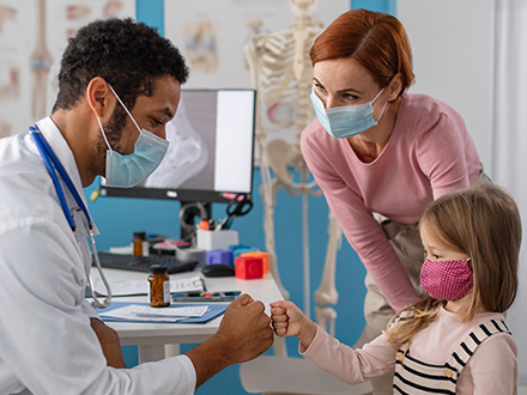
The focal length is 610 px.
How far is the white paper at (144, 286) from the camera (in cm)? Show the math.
Opposite edges: (95, 290), (203, 283)
Actual size ≈ 31.8 cm
Size in the image = √((203 - 95)² + (290 - 283)²) = 108 px
Distance = focal length × actual size / size in the image = 610 × 31.8 / 108 = 179.6 cm
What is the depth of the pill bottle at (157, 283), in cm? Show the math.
Opposite edges: (158, 264), (160, 307)
Actual size ≈ 11.0 cm
Size in the image = √((160 - 158)² + (307 - 264)²) = 43 px
Distance = focal length × actual size / size in the image = 610 × 11.0 / 43 = 156.0 cm
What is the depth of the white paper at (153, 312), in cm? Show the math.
Opposite edges: (99, 313), (204, 314)
Actual size ≈ 25.5 cm
Size in the image = √((204 - 99)² + (314 - 313)²) = 105 px
Distance = focal length × actual size / size in the image = 610 × 25.5 / 105 = 148.1 cm
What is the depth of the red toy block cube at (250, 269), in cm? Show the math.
Opposite edges: (234, 268), (263, 268)
Actual size ≈ 9.2 cm
Size in the image = 263 - 234 = 29 px
Distance = focal length × actual size / size in the image = 610 × 9.2 / 29 = 193.5 cm
